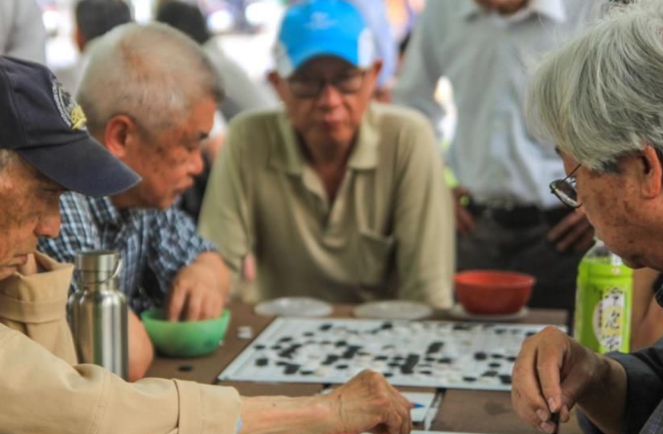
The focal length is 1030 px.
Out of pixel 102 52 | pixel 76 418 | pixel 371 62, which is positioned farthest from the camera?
pixel 371 62

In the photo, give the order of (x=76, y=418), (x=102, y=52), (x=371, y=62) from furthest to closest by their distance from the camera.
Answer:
(x=371, y=62)
(x=102, y=52)
(x=76, y=418)

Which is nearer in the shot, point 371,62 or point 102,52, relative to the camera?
point 102,52

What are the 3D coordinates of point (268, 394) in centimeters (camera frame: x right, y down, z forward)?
(-12, 34, 198)

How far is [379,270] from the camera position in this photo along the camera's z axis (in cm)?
315

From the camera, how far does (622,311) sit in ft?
6.82

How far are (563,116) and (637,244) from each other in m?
0.23

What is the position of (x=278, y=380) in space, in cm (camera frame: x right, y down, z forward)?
(-11, 32, 205)

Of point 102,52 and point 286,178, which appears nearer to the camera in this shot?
point 102,52

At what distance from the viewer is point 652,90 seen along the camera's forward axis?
1419 mm

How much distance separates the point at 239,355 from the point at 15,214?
2.69 ft

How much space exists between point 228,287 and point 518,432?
1.10 metres

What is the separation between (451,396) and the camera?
6.45 feet

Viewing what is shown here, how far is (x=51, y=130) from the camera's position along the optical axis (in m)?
1.48

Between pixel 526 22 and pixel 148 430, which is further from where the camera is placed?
pixel 526 22

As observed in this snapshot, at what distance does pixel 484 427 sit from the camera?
1.81 metres

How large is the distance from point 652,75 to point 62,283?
1.03 m

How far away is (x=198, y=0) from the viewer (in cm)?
934

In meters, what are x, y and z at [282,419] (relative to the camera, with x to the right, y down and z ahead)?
(-0.08, 0.32, 1.63)

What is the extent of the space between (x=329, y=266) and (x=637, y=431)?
5.01 ft

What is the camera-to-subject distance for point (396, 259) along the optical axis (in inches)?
125

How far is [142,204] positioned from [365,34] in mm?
971

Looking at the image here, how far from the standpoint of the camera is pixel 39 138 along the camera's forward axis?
4.82 feet
